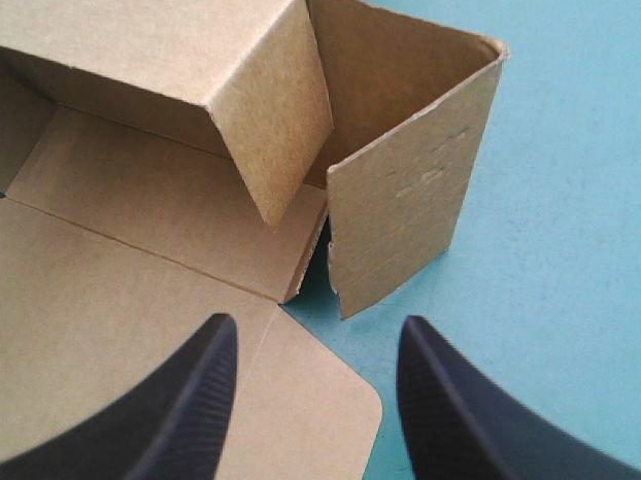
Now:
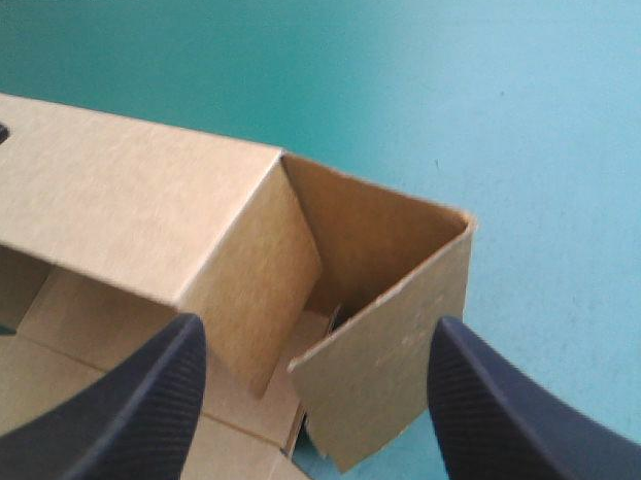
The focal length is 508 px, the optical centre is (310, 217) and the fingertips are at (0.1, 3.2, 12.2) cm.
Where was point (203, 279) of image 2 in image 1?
[230, 91]
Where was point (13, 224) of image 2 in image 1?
[22, 33]
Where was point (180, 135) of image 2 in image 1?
out of view
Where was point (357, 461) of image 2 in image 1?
[358, 310]
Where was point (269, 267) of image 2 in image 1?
[288, 103]
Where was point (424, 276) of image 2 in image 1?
[457, 98]
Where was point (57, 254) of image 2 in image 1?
[74, 61]
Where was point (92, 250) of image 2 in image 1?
[111, 59]
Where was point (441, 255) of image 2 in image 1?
[475, 79]
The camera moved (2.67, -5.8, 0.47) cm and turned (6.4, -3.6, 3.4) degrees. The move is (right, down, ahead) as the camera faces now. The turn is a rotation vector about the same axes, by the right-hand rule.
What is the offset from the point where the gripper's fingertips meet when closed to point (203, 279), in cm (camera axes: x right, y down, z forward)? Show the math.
In image 1: (230, 91)
Lens distortion: small
Corrected for the turn = (230, 91) rotated by (-6.4, 3.6, -3.4) degrees = (258, 154)
Parallax in y = 154 - 279 = -125 px
Pixels from centre = 154 - 217 = -63 px
Depth = (focal length × move down - pixels from centre × move ahead) / parallax = (508 × (-5.8) - (-63) × 0.47) / (-125) = (-2946.4 - (-29.61)) / (-125) = -2916.79 / (-125) = 23.3 cm
Right of the camera = (x - centre x) × depth / focal length = (203 - 310) × 23.3 / 508 = -4.9 cm
Down from the camera = (y - centre y) × depth / focal length = (279 - 217) × 23.3 / 508 = 2.8 cm
From the fingertips = (right, down, depth) - fingertips = (-4.9, 2.8, 23.3) - (0.1, 3.2, 12.2) = (-5.0, -0.4, 11.1) cm
Between the fingers? no
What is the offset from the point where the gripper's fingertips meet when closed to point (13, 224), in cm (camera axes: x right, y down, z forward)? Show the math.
In image 1: (22, 33)
Lens distortion: small
Corrected for the turn = (22, 33) rotated by (-6.4, 3.6, -3.4) degrees = (63, 115)
Parallax in y = 115 - 224 = -109 px
Pixels from centre = 115 - 217 = -102 px
Depth = (focal length × move down - pixels from centre × move ahead) / parallax = (508 × (-5.8) - (-102) × 0.47) / (-109) = (-2946.4 - (-47.94)) / (-109) = -2898.46 / (-109) = 26.6 cm
Right of the camera ≈ -15.4 cm
Down from the camera ≈ 0.4 cm
From the fingertips = (right, down, depth) - fingertips = (-15.4, 0.4, 26.6) - (0.1, 3.2, 12.2) = (-15.5, -2.8, 14.4) cm
Between the fingers? no
